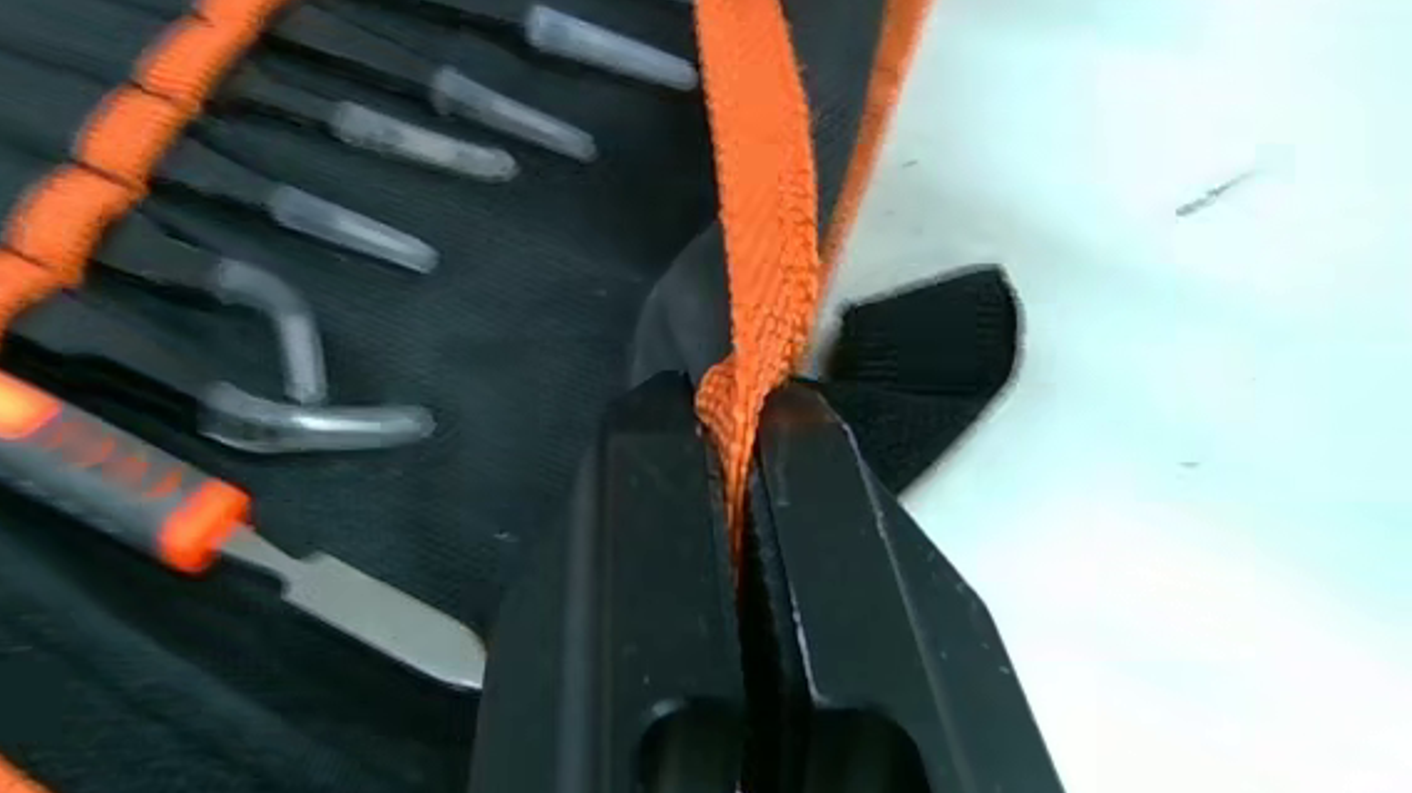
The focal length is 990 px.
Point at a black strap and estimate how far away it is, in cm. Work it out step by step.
Pixel: (918, 361)
Edges: (892, 294), (971, 426)
Size in pixels = √((971 − 892)² + (426 − 294)²) = 154 px
Actual size ≈ 1.9 cm
Distance = focal length × actual size ÷ size in pixels = 990 × 1.9 ÷ 154 = 12.2 cm
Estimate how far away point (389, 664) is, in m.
0.10
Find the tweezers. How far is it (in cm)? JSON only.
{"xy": [456, 93], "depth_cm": 15.1}
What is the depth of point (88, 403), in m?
0.12
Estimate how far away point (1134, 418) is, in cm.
12.6
